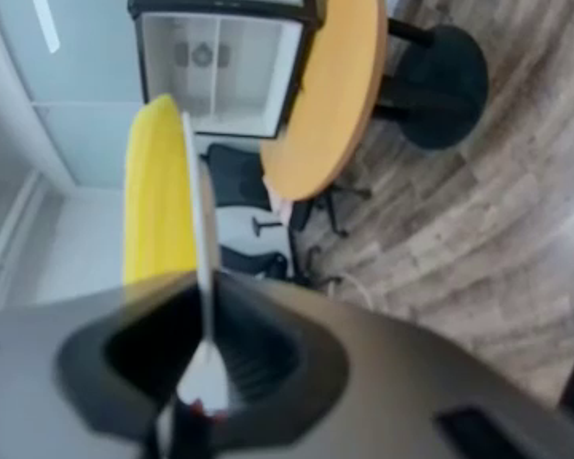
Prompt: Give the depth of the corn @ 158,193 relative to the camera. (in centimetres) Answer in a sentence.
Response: The depth of the corn @ 158,193 is 11.3 cm.

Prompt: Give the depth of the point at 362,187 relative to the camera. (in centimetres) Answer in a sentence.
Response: The depth of the point at 362,187 is 152.6 cm.

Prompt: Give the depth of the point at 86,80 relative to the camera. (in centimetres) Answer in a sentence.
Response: The depth of the point at 86,80 is 90.9 cm.

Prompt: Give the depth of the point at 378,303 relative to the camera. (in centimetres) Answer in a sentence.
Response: The depth of the point at 378,303 is 143.5 cm.

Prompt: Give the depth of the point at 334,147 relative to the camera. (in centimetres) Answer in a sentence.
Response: The depth of the point at 334,147 is 50.5 cm.

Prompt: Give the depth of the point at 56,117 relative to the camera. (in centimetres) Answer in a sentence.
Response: The depth of the point at 56,117 is 106.4 cm.

